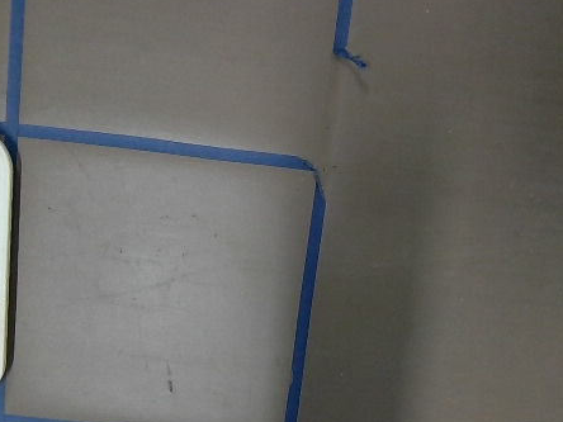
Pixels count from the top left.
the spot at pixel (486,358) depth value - 47.7 centimeters
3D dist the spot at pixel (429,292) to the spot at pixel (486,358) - 7.5 centimeters
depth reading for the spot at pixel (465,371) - 47.9 centimeters
